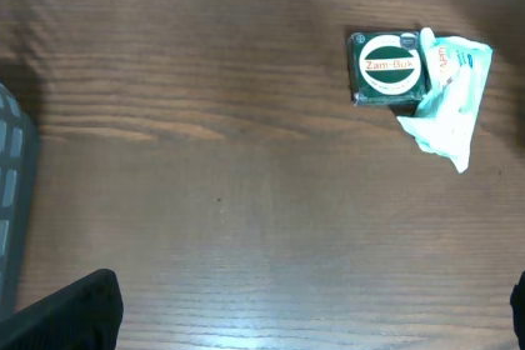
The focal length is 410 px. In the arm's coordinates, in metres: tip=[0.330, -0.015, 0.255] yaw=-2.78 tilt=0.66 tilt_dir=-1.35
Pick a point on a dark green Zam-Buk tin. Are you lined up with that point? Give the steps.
Dark green Zam-Buk tin: at (386, 68)
Going straight down, the gripper lands at: (278, 247)
Offset right in the image ≈ 0.092 m
Offset up in the image ≈ 0.158 m
Image right, in the arm's axes = (cos(yaw), sin(yaw)) = (cos(-2.78), sin(-2.78)) = (-0.935, -0.354)
Image up, in the arm's axes = (-sin(yaw), cos(yaw)) = (0.354, -0.935)
Move = offset right × image right + offset up × image up = 0.092 × (-0.935, -0.354) + 0.158 × (0.354, -0.935) = (-0.030, -0.180) m
Target = tip + move = (0.330, -0.015) + (-0.030, -0.180) = (0.300, -0.195) m
Length of the move = √((-0.030)² + (-0.180)²) = 0.182 m
Lined up (within 0.02 m)? 0.182 ≥ 0.02, so no
